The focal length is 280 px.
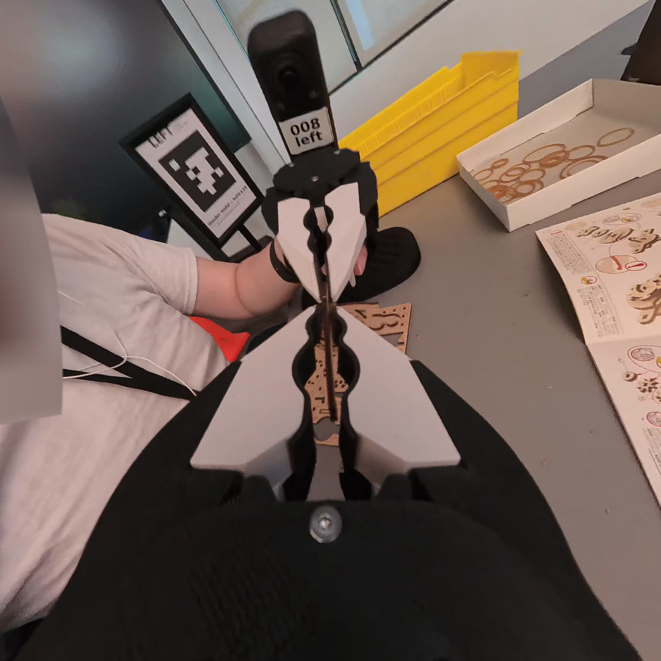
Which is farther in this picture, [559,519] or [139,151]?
[139,151]

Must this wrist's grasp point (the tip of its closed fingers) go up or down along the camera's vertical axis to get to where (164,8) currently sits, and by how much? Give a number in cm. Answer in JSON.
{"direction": "up", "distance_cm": 110.8}

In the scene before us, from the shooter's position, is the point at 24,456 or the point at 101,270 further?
the point at 101,270

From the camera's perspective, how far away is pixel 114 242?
386mm

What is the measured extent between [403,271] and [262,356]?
287 millimetres

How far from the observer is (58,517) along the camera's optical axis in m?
0.248

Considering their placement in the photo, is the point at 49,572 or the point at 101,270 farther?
the point at 101,270

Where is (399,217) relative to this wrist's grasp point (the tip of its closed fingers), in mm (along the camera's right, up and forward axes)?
(116, 173, 304)

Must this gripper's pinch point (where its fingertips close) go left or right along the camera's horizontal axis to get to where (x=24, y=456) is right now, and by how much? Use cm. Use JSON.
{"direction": "left", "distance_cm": 27.0}

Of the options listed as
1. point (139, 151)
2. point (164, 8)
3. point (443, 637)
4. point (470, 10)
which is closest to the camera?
point (443, 637)

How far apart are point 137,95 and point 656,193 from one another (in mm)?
1555

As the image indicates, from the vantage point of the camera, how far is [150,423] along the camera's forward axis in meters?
0.323

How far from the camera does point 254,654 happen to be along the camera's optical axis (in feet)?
0.122

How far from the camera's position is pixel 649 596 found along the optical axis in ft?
0.409

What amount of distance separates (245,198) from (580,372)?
91.9 cm

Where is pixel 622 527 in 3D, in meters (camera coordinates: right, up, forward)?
(0.148, -0.100, 0.141)

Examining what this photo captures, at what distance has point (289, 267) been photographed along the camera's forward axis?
1.162 feet

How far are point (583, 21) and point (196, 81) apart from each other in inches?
106.84

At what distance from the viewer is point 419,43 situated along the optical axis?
2040 mm

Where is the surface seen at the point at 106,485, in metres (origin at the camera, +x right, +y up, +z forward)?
(-0.222, -0.154, 0.275)

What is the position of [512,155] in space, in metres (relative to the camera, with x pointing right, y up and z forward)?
(0.258, 0.249, 0.393)

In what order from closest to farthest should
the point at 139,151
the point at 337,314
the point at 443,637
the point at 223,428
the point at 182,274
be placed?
the point at 443,637 → the point at 223,428 → the point at 337,314 → the point at 182,274 → the point at 139,151

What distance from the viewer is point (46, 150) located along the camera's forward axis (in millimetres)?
1144

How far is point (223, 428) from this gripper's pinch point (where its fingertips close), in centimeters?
9.3

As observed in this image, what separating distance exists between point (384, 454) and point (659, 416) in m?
0.197

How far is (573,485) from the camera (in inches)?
6.28

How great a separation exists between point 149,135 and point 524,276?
33.54 inches
